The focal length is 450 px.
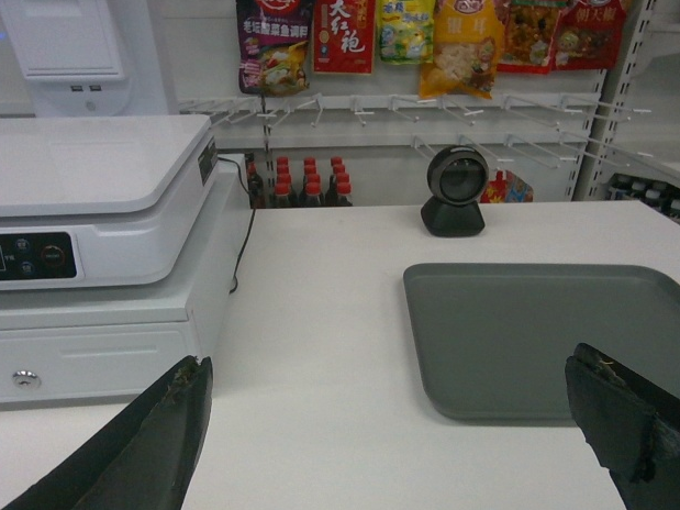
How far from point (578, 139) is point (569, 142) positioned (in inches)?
0.94

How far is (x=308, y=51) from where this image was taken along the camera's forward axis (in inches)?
41.70

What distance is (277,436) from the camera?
0.368m

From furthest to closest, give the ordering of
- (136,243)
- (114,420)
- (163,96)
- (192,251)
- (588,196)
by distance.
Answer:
1. (588,196)
2. (163,96)
3. (192,251)
4. (136,243)
5. (114,420)

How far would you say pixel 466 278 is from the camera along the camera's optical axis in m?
0.574

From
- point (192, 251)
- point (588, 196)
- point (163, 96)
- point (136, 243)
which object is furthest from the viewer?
point (588, 196)

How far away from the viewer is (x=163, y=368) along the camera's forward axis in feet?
1.235

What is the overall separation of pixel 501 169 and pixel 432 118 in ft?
0.823

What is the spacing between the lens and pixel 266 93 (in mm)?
1072

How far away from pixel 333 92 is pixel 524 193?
1.718ft

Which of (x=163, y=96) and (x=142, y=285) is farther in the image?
(x=163, y=96)

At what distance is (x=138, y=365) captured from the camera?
1.223ft

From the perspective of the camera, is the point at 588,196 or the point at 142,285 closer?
the point at 142,285

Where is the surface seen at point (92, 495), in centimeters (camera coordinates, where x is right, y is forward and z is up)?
(-3.5, 6.2, -3.4)

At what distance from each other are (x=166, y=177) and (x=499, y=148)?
1.045 m

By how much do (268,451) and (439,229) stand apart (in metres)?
0.442

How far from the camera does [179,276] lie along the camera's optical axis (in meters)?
0.385

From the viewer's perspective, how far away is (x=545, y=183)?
1272 millimetres

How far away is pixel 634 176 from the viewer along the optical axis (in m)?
1.180

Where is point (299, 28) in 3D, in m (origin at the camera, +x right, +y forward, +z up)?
(-0.090, 0.995, 0.505)

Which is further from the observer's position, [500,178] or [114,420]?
[500,178]

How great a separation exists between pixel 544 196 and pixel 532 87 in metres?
0.322

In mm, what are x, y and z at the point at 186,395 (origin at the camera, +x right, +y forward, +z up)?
(-31, 89, -28)
